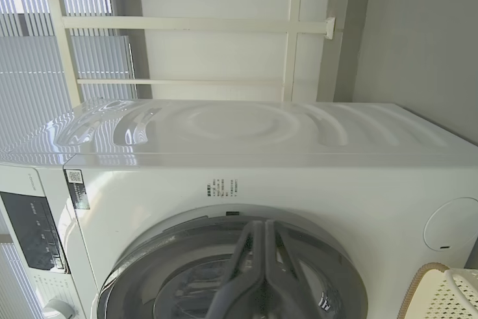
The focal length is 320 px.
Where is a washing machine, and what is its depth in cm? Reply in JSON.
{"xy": [134, 186], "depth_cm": 45.6}
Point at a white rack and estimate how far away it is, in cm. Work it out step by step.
Pixel: (65, 22)
Edges: (53, 26), (334, 20)
Apparent size = sqrt((334 - 53)^2 + (26 - 20)^2) = 281 px
Physical size ≈ 93.3 cm
Depth = focal length * physical size / apparent size = 320 * 93.3 / 281 = 106.2 cm
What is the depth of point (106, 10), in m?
1.097
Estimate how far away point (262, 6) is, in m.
1.123
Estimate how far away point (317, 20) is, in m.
1.161
